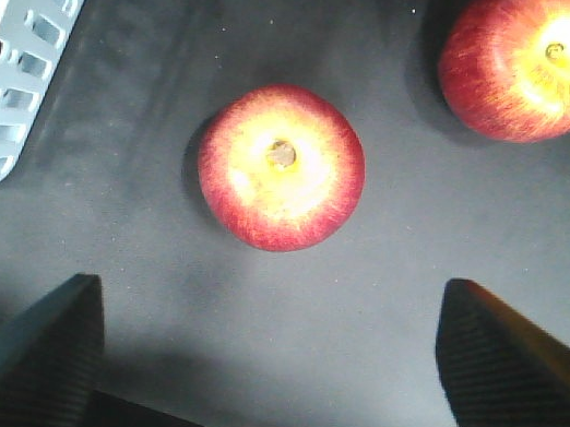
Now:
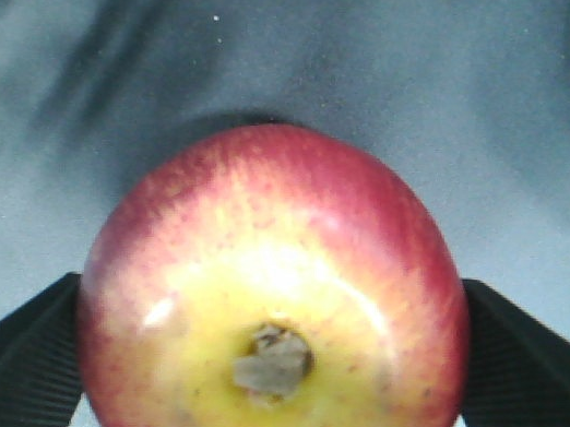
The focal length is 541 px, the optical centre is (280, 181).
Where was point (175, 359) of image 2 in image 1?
[230, 160]
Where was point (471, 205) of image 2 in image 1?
[359, 120]
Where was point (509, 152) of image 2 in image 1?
[369, 90]
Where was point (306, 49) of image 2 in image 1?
[260, 62]
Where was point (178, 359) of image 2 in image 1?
[231, 160]
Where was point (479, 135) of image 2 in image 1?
[353, 85]
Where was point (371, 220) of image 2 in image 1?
[290, 99]
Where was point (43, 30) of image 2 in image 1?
[139, 78]
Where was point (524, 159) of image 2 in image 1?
[378, 92]
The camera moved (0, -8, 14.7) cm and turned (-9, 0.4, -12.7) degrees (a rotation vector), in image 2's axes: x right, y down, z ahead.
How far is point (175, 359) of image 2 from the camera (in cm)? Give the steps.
Match in image 1: (230, 160)
Lens distortion: small
With the camera's turn undone = (230, 160) rotated by (9, -0.4, 12.7) degrees = (241, 63)
Parallax in y = 63 - 359 = -296 px
Pixels from centre = 63 - 181 = -118 px
Depth = (focal length * move down - pixels from centre * move ahead) / parallax = (541 * (-8) - (-118) * 14.7) / (-296) = (-4328 - (-1734.6)) / (-296) = -2593.4 / (-296) = 8.8 cm
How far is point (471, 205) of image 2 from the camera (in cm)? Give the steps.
Match in image 1: (359, 120)
Lens distortion: small
With the camera's turn undone = (359, 120) rotated by (9, -0.4, 12.7) degrees = (379, 52)
Parallax in y = 52 - 205 = -153 px
Pixels from centre = 52 - 181 = -129 px
Depth = (focal length * move down - pixels from centre * move ahead) / parallax = (541 * (-8) - (-129) * 14.7) / (-153) = (-4328 - (-1896.3)) / (-153) = -2431.7 / (-153) = 15.9 cm
